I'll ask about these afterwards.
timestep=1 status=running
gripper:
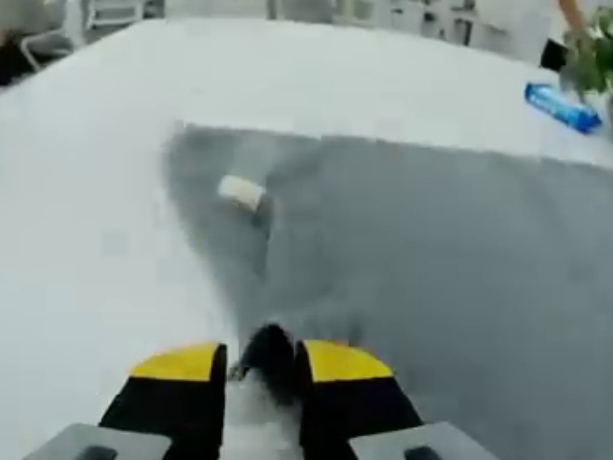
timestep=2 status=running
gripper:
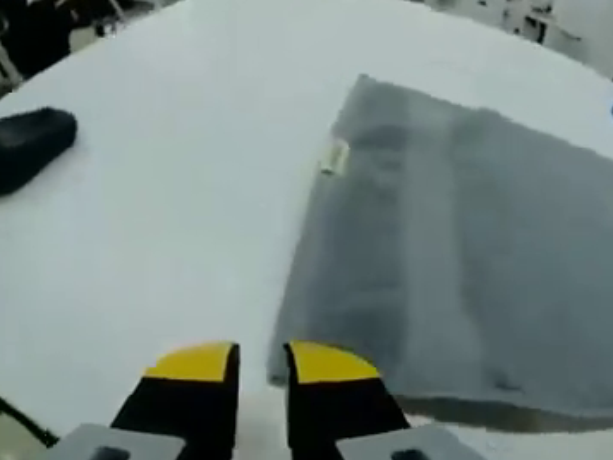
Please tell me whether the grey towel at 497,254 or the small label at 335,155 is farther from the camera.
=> the small label
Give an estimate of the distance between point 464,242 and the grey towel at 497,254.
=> approx. 0.026 meters
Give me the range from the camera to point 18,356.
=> approx. 0.124 meters
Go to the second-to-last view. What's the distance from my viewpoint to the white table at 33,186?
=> approx. 0.260 meters
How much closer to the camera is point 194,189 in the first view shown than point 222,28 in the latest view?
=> 0.206 meters
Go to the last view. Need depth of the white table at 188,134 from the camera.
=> approx. 0.268 meters
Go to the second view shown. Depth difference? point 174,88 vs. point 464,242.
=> approx. 0.097 meters
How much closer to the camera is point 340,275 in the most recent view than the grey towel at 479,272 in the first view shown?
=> 0.051 meters
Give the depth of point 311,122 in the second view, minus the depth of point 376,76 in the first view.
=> -0.292 meters
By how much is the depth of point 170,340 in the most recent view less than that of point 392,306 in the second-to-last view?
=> 0.063 meters
